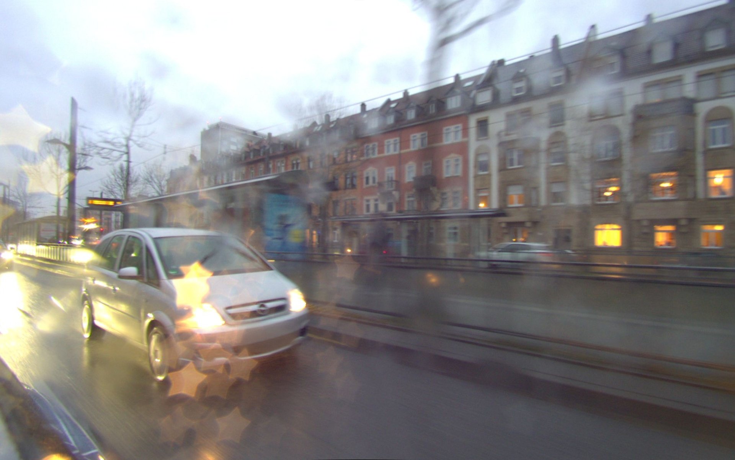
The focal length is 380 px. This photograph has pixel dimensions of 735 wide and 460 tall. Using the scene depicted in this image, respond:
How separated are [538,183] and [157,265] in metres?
34.6

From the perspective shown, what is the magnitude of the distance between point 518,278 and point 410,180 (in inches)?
1254

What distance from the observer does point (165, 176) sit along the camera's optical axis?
39192mm

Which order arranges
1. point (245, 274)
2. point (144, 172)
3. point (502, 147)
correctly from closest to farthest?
point (245, 274)
point (502, 147)
point (144, 172)

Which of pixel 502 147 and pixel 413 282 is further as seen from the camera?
pixel 502 147

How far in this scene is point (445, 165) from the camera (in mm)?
41440

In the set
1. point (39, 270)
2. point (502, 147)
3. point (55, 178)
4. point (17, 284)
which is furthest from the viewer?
point (502, 147)

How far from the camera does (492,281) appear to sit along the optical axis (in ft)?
45.6

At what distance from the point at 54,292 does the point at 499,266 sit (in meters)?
16.2

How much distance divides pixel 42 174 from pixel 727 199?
45771mm

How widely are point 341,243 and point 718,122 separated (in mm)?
28351

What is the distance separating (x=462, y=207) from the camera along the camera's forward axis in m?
39.9

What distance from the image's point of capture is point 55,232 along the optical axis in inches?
987

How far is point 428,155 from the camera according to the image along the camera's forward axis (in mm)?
42932

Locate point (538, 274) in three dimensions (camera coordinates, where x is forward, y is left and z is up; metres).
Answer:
(15.25, -7.04, -1.78)

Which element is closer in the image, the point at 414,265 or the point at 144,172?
the point at 414,265

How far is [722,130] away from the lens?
30920 mm

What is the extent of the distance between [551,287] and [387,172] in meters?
35.5

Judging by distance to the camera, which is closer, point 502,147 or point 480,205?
point 502,147

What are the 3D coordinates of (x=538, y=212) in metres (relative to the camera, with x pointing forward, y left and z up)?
(34.71, -16.03, 1.40)

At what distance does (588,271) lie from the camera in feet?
46.2

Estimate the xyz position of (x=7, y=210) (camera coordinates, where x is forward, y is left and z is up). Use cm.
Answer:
(3544, 3286, 166)

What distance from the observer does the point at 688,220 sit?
2778cm
